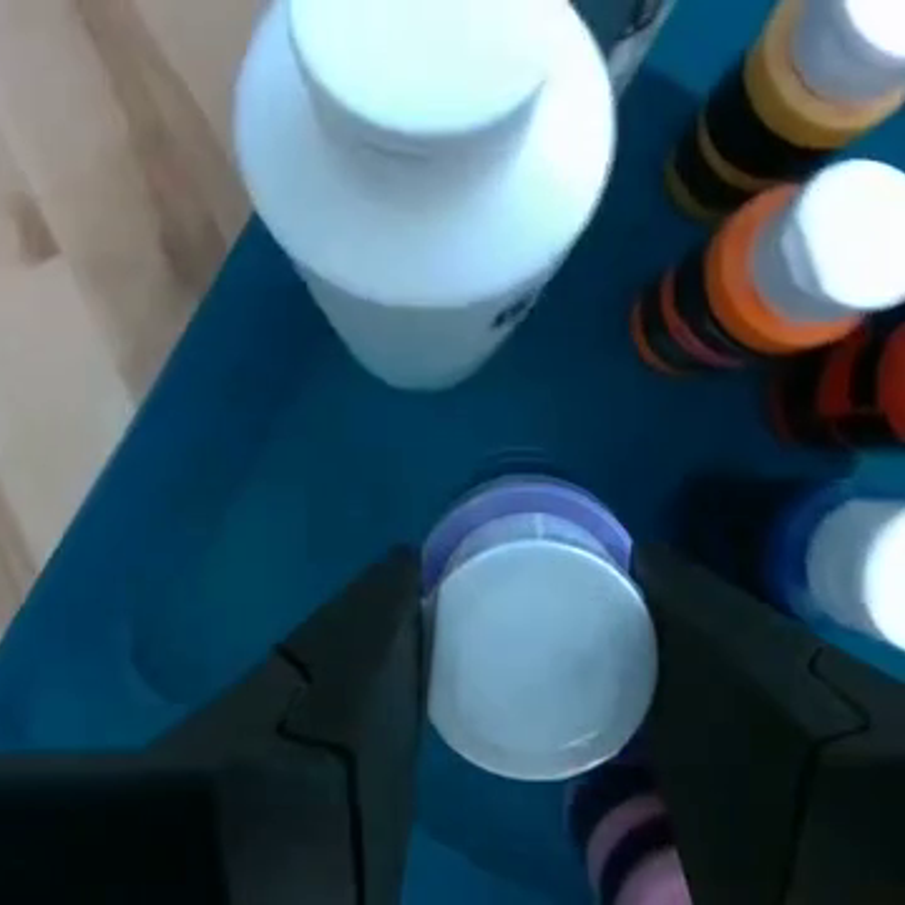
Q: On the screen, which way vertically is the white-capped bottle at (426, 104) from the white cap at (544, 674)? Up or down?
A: up
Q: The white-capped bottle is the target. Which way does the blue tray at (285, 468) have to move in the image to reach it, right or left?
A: right
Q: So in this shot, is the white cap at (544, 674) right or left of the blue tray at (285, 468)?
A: right
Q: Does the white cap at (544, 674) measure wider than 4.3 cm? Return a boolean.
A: false
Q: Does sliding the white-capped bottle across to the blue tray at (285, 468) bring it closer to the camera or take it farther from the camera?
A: farther
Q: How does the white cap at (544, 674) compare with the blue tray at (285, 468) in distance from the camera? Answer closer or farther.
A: closer
